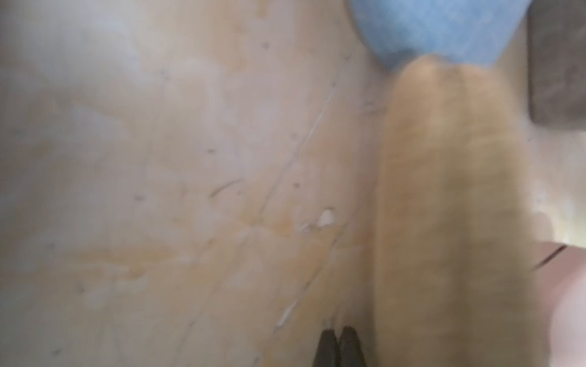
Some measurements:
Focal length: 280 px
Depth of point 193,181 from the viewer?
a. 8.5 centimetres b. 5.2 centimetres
a.
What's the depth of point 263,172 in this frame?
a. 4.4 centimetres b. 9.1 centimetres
b.
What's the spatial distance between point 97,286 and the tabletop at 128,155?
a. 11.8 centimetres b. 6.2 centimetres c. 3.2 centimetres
c.
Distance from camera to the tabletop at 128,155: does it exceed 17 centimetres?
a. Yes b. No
b.
